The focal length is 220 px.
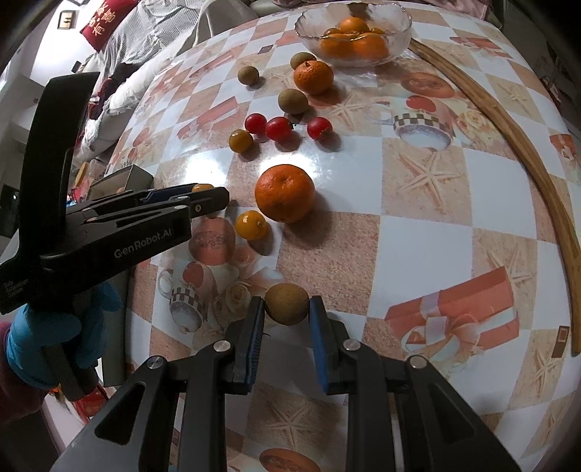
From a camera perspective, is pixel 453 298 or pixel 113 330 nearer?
pixel 453 298

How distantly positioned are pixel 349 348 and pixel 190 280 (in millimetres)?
152

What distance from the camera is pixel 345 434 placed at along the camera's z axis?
0.110 meters

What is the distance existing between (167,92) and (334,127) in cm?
38.2

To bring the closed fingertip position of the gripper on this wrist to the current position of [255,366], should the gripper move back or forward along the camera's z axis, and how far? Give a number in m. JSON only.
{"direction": "back", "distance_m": 0.048}

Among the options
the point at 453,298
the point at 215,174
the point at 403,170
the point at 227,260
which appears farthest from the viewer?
the point at 215,174

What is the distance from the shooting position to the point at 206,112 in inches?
9.19

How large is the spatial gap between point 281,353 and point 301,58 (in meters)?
0.267

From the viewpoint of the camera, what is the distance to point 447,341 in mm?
101

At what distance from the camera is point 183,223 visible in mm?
105

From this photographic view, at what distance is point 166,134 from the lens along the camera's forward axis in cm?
26.2

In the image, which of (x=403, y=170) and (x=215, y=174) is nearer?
(x=403, y=170)

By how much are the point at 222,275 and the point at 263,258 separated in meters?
0.038

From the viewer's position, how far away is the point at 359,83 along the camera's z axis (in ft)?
0.520

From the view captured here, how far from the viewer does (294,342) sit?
0.139m

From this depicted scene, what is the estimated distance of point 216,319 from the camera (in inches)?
6.52

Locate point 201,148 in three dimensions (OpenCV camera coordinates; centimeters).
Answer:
(-9.3, -11.0, 21.7)

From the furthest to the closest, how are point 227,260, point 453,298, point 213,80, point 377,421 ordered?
point 213,80 > point 227,260 > point 453,298 > point 377,421

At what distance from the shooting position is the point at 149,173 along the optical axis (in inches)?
9.52

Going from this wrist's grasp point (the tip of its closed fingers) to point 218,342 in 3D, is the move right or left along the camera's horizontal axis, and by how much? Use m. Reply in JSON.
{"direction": "left", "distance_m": 0.028}

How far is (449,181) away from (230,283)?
0.178 metres

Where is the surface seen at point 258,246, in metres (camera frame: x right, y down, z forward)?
(-0.020, -0.001, 0.164)

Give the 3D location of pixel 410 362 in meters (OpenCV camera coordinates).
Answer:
(0.046, 0.042, 0.065)

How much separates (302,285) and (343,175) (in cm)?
8.1

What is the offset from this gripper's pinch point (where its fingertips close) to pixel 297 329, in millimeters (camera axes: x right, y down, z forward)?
(7, 17, 11)

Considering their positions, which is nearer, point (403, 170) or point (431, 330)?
point (431, 330)

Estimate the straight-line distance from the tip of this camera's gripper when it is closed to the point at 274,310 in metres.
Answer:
0.015
